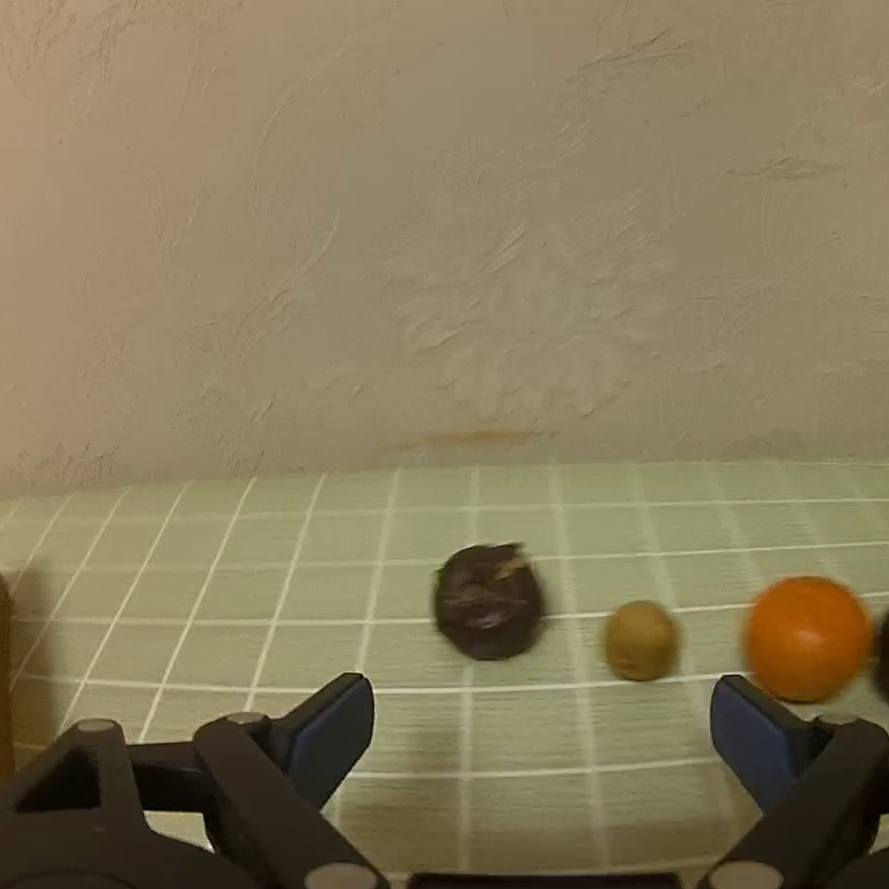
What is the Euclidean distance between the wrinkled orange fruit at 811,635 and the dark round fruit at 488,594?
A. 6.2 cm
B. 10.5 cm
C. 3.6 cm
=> B. 10.5 cm
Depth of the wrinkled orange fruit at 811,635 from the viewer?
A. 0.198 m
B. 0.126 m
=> A. 0.198 m
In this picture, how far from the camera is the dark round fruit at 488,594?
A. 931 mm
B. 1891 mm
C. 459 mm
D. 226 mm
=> D. 226 mm
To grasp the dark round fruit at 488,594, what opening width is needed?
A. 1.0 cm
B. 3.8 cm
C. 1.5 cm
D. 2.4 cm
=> B. 3.8 cm
